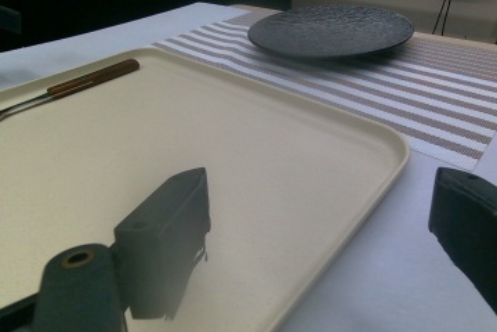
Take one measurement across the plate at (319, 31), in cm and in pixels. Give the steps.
Real span ≈ 20.2 cm
Edges: (249, 31), (413, 31)
Apparent span = 413 − 249 = 164 px
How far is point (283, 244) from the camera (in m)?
0.159
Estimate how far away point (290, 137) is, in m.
0.234
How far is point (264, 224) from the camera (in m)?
0.170
